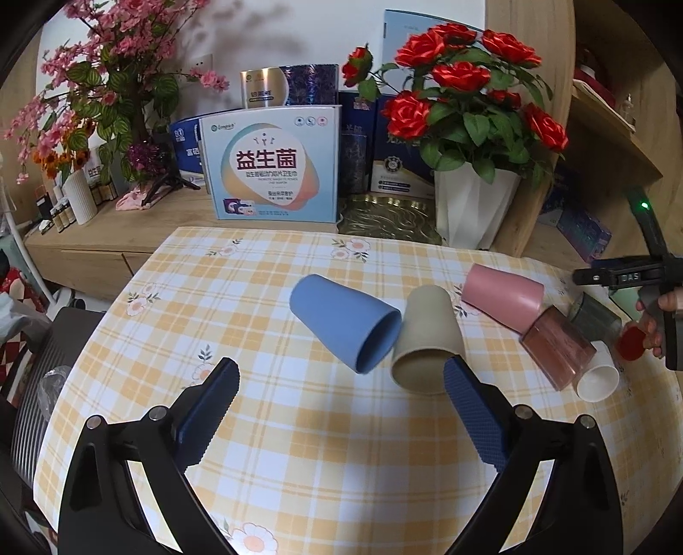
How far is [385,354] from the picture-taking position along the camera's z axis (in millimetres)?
271

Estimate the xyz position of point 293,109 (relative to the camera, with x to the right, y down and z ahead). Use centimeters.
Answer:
(-8.0, -30.7, 38.4)

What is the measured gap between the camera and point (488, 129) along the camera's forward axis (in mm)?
236

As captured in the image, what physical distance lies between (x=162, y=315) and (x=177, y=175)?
615 mm

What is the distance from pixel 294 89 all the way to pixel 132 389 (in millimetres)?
602

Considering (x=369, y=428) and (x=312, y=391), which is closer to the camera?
(x=369, y=428)

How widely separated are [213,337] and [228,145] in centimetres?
37.2

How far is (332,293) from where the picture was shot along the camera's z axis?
261 mm

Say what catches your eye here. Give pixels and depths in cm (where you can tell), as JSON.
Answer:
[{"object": "blue cup", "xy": [342, 327], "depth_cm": 23.3}, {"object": "beige cup", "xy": [427, 337], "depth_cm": 21.3}, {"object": "pink cup", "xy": [504, 295], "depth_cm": 28.6}, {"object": "checked tablecloth", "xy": [299, 448], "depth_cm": 20.0}, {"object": "white cup", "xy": [598, 376]}, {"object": "pink blossom plant", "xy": [107, 86]}]

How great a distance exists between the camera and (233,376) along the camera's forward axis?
0.333 feet

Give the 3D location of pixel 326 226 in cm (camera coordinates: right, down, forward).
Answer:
(-2.7, -11.5, 51.8)

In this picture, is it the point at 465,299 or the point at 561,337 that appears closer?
the point at 561,337

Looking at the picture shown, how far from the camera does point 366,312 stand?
0.754 feet

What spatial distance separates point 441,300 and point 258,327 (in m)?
0.21

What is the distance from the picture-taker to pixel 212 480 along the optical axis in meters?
0.16

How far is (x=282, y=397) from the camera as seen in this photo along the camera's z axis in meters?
0.24

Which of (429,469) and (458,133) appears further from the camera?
(458,133)

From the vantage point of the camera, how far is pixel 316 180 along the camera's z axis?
47.9cm
